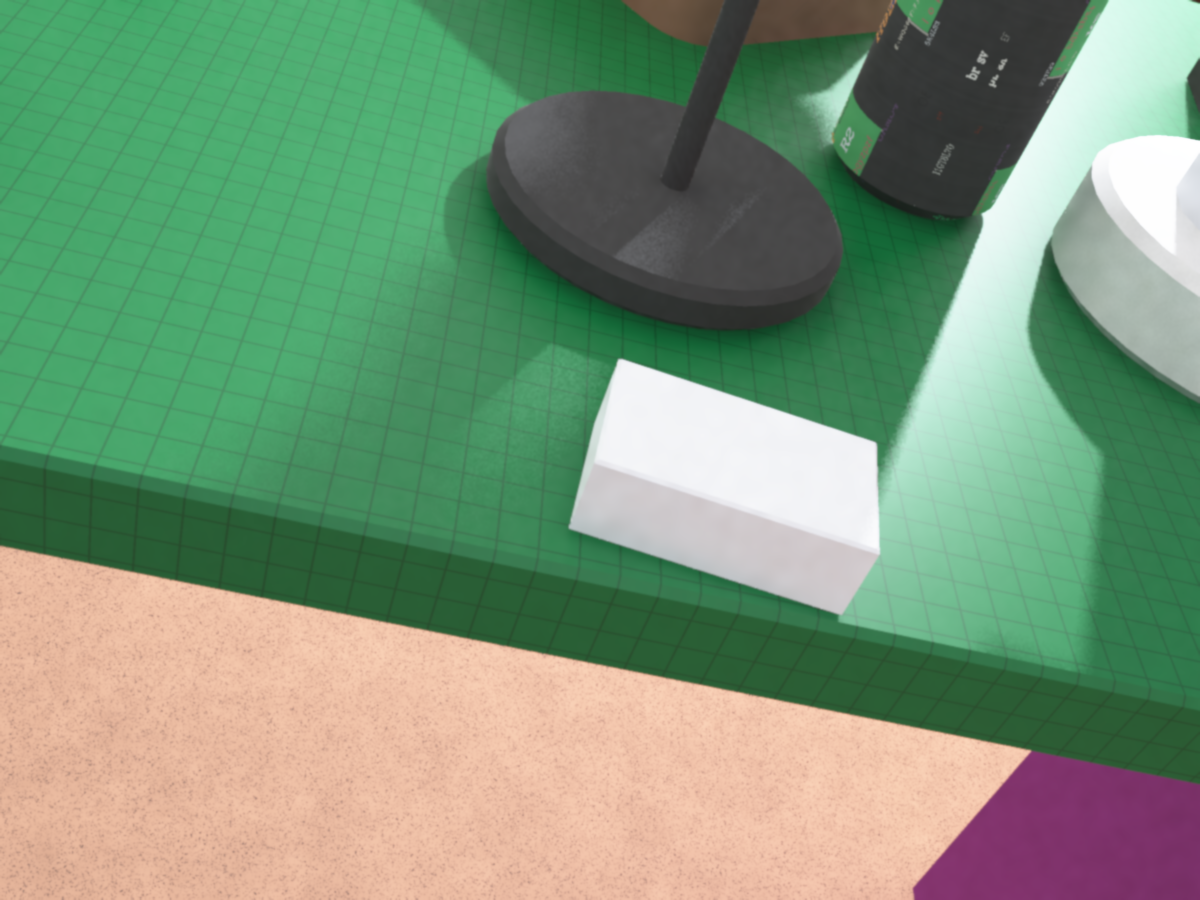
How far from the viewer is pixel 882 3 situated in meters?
0.550

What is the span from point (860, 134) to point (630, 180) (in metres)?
0.102

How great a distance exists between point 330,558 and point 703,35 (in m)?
0.301

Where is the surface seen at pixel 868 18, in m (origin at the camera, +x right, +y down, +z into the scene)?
(0.114, -0.183, 0.551)

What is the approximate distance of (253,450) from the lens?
0.277m

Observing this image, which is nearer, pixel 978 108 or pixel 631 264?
pixel 631 264

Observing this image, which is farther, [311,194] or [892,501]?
[311,194]

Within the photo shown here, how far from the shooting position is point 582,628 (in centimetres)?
28.9

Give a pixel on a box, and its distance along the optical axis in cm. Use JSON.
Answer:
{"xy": [730, 488], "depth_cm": 27.7}

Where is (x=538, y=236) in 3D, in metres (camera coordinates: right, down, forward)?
(-0.017, -0.058, 0.352)

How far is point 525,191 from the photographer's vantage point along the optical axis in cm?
35.7

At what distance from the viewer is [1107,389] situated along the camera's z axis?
0.396 m

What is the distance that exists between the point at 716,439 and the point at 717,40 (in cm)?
12.6

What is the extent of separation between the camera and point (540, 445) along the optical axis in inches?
11.95

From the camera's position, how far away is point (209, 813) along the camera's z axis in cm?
123.3

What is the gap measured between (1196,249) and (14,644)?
1.217 meters

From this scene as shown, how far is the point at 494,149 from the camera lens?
37.4cm
